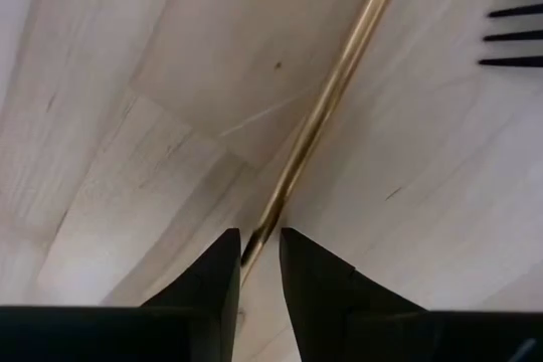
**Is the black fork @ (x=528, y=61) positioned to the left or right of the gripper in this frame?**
Right

